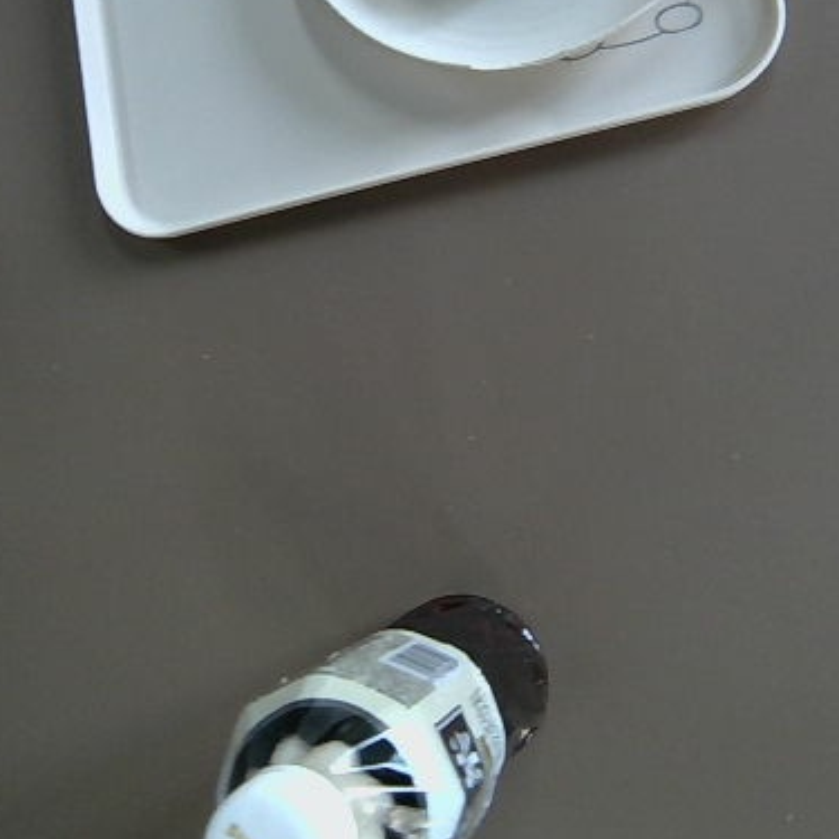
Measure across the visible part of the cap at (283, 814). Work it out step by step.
Physical size ≈ 3.3 cm
Edge pixels: (213, 814), (354, 814)
Size in pixels = 354 - 213 = 141 px
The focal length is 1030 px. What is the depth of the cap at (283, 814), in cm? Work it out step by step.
Distance = focal length * physical size / size in pixels = 1030 * 3.3 / 141 = 24.1 cm
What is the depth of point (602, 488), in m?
0.410
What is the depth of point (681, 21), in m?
0.424
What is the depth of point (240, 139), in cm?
47.4
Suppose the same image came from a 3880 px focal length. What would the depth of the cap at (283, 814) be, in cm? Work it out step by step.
Distance = focal length * physical size / size in pixels = 3880 * 3.3 / 141 = 90.8 cm
